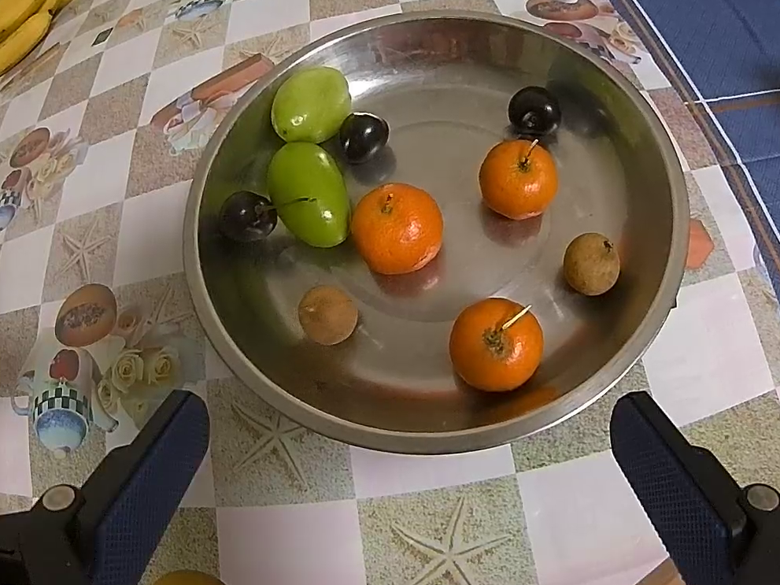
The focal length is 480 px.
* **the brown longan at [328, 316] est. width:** 25 mm
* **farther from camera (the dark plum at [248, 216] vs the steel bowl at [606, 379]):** the dark plum
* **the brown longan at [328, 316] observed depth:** 200 mm
